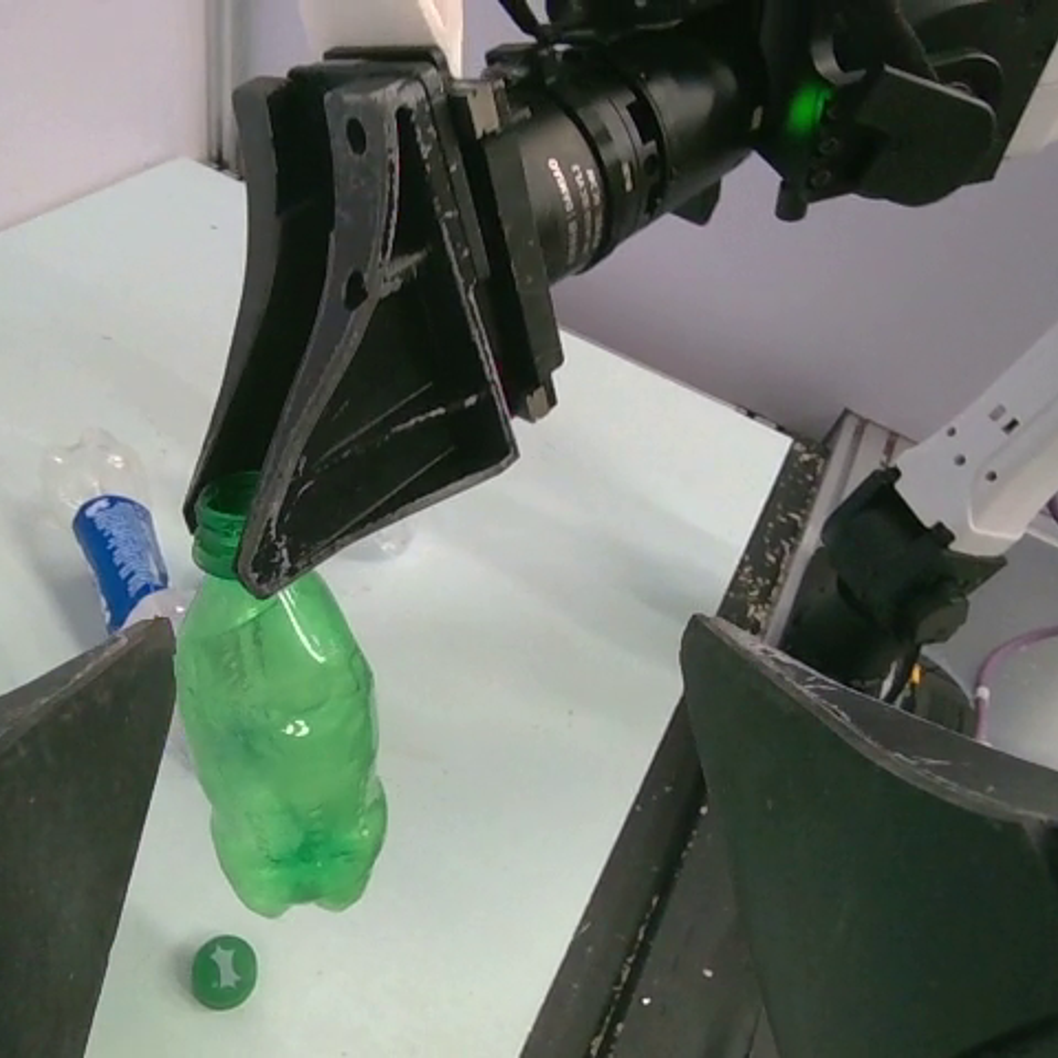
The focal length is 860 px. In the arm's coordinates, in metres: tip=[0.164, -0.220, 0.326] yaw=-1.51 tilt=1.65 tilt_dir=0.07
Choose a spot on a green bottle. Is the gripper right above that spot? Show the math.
Green bottle: pixel (272, 671)
Where the gripper would land: below the picture
Error right in the picture ≈ -0.031 m
Error up in the picture ≈ 0.046 m
Picture right, in the arm's axes = (cos(yaw), sin(yaw)) = (cos(-1.51), sin(-1.51)) = (0.061, -0.998)
Picture up, in the arm's axes = (-sin(yaw), cos(yaw)) = (0.998, 0.061)
Move = error right * picture right + error up * picture up = -0.031 * (0.061, -0.998) + 0.046 * (0.998, 0.061) = (0.044, 0.034) m
New position = tip + move = (0.164, -0.220) + (0.044, 0.034) = (0.208, -0.186) m
Distance to move = sqrt(0.044^2 + 0.034^2) = 0.056 m
Lined up (within 0.02 m)? 0.056 >= 0.02, so no
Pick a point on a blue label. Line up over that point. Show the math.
Blue label: pixel (115, 534)
Where the gripper would land: below the picture
Error right in the picture ≈ -0.139 m
Error up in the picture ≈ 0.244 m
Picture right, in the arm's axes = (cos(yaw), sin(yaw)) = (cos(-1.51), sin(-1.51)) = (0.061, -0.998)
Picture up, in the arm's axes = (-sin(yaw), cos(yaw)) = (0.998, 0.061)
Move = error right * picture right + error up * picture up = -0.139 * (0.061, -0.998) + 0.244 * (0.998, 0.061) = (0.235, 0.154) m
New position = tip + move = (0.164, -0.220) + (0.235, 0.154) = (0.399, -0.066) m
Distance to move = sqrt(0.235^2 + 0.154^2) = 0.281 m
Lined up before the move (within 0.02 m)? 0.281 >= 0.02, so no
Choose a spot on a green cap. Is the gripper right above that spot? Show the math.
Green cap: pixel (223, 964)
Where the gripper would land: below the picture
Error right in the picture ≈ -0.048 m
Error up in the picture ≈ 0.041 m
Picture right, in the arm's axes = (cos(yaw), sin(yaw)) = (cos(-1.51), sin(-1.51)) = (0.061, -0.998)
Picture up, in the arm's axes = (-sin(yaw), cos(yaw)) = (0.998, 0.061)
Move = error right * picture right + error up * picture up = -0.048 * (0.061, -0.998) + 0.041 * (0.998, 0.061) = (0.038, 0.050) m
New position = tip + move = (0.164, -0.220) + (0.038, 0.050) = (0.202, -0.170) m
Distance to move = sqrt(0.038^2 + 0.050^2) = 0.063 m
Lined up (within 0.02 m)? 0.063 >= 0.02, so no
